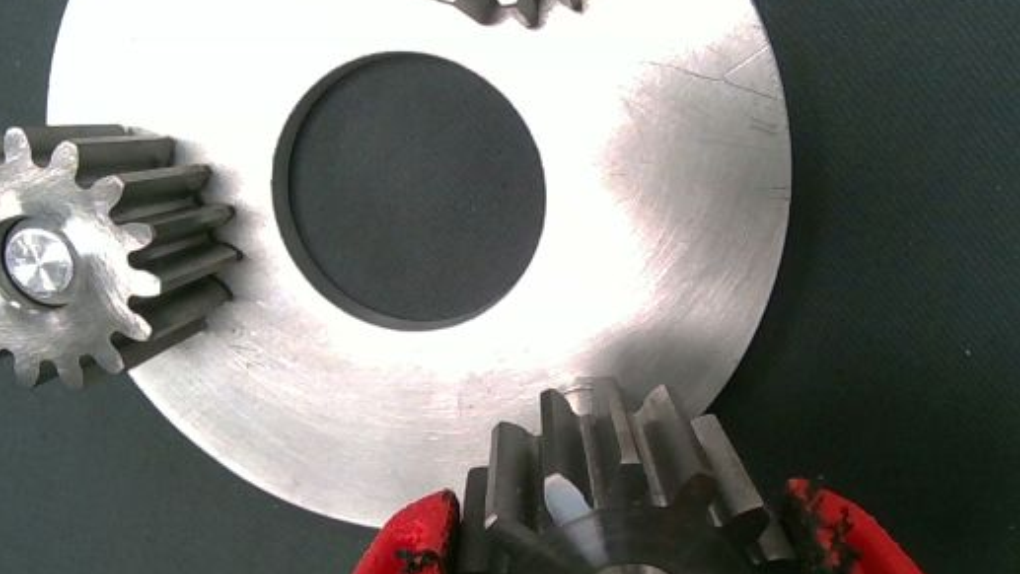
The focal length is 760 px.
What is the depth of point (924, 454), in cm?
15.1
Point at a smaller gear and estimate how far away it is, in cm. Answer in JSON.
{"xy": [77, 257], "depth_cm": 11.6}
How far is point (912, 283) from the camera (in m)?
0.144
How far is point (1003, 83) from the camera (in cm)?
13.6
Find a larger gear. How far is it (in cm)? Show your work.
Position in the image: (624, 549)
Endpoints: (460, 573), (791, 553)
Apparent span = √((791 − 460)² + (573 − 553)²) = 332 px
True span ≈ 3.7 cm
Depth = focal length × true span ÷ apparent span = 760 × 3.7 ÷ 332 = 8.5 cm
